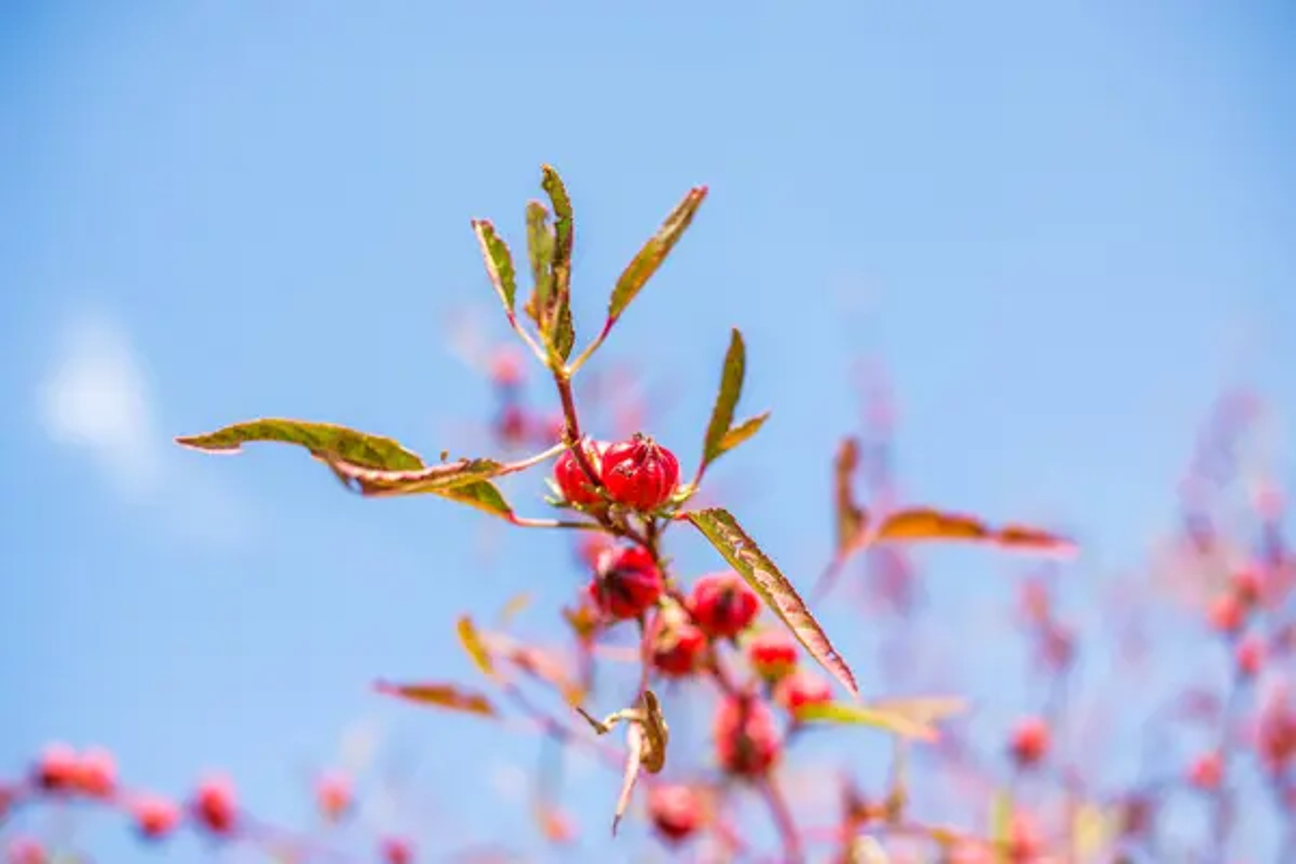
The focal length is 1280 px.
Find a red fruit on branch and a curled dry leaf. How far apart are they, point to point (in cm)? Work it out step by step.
Red fruit on branch: at (746, 737), depth ≈ 53.6 cm
Curled dry leaf: at (772, 588), depth ≈ 33.7 cm
Difference across the image ≈ 8.7 cm
Depth difference = 53.6 - 33.7 = 19.9 cm
Total distance = √(difference across the image² + depth difference²) = √(8.7² + 19.9²) = 21.7 cm
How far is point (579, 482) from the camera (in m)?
0.39
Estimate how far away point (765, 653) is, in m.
0.52
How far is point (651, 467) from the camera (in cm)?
37.4
